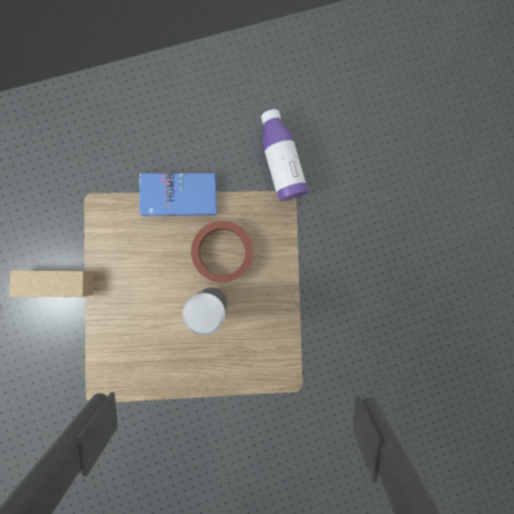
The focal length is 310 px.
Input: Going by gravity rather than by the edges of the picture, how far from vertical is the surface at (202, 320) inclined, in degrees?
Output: About 90 deg.
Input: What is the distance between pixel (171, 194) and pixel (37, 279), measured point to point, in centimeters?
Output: About 23.7 centimeters.
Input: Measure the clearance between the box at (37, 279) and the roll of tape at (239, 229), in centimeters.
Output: About 16.1 centimeters.
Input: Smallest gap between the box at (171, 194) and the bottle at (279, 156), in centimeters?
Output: About 8.9 centimeters.
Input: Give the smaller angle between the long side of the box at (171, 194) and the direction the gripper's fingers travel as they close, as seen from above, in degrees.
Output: About 2 deg.
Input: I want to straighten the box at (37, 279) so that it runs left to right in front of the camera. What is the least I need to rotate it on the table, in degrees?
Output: About 1 deg.
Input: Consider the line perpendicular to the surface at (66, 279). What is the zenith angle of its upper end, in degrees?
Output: About 0 deg.
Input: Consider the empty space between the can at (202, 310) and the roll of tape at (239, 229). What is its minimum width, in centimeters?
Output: About 1.1 centimeters.
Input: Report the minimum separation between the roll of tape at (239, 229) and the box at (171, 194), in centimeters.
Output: About 1.3 centimeters.
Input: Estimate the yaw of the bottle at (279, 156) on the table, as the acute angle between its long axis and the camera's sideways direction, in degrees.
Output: About 74 deg.
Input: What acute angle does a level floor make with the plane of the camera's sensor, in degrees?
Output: About 5 deg.
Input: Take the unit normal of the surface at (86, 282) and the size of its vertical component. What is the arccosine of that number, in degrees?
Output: About 88 deg.
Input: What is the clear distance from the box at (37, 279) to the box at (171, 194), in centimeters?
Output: About 11.8 centimeters.
